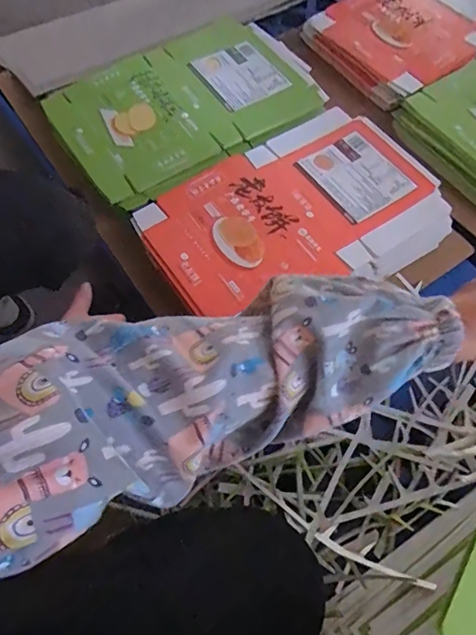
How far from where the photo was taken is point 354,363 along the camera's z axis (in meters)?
0.296

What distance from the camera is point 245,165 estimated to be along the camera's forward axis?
0.780 meters

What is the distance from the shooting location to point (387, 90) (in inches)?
36.82

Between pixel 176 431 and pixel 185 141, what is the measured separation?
2.171ft

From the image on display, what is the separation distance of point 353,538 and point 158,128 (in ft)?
2.383

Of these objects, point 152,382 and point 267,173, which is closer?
point 152,382

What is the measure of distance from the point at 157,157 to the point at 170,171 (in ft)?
0.104

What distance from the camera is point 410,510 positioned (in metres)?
0.648

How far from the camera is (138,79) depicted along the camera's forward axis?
862mm

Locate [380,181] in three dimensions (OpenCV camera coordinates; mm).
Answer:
(243, -233, 787)

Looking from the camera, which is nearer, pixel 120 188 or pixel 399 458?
pixel 399 458

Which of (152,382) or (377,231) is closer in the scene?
(152,382)

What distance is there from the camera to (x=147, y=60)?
2.931ft

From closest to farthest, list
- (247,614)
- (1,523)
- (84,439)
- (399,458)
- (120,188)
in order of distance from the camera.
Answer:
(1,523), (84,439), (247,614), (399,458), (120,188)

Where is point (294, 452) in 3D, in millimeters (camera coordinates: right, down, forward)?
(78, 188, 642)

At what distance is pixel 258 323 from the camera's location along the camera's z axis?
0.296m

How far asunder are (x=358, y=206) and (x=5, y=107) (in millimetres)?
687

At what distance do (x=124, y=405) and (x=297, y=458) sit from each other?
0.439 meters

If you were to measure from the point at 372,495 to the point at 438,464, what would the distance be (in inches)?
4.43

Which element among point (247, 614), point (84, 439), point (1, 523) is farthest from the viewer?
point (247, 614)

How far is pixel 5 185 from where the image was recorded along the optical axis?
0.619 m

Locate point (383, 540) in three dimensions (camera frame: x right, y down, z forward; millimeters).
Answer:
(199, 304, 629)

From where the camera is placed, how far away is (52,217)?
618mm
